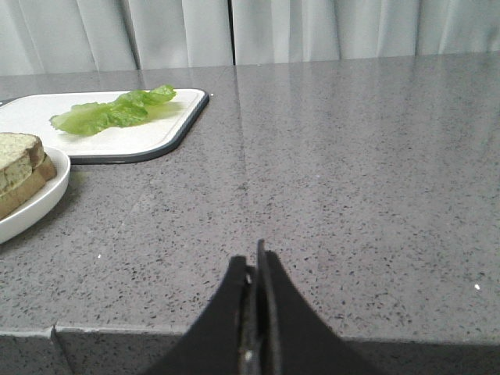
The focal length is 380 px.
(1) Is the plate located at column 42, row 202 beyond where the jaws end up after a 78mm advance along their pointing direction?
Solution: Yes
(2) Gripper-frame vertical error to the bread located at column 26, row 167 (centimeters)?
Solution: Down 3.2cm
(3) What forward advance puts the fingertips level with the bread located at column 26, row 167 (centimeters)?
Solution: 20.0cm
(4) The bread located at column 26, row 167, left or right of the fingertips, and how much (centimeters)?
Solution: Left 18.4cm
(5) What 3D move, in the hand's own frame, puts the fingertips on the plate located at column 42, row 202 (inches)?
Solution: Left 6.1in; down 1.8in; forward 6.4in
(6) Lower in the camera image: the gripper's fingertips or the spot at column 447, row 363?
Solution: The spot at column 447, row 363
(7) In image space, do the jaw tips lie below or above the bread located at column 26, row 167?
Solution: Below
